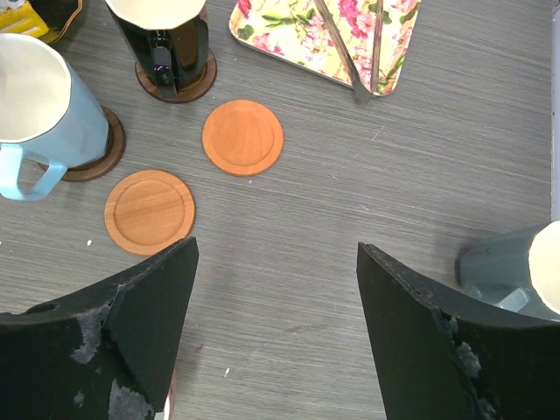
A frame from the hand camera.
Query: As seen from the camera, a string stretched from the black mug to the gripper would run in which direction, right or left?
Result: right
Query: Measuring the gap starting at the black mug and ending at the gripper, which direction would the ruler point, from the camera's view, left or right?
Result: right
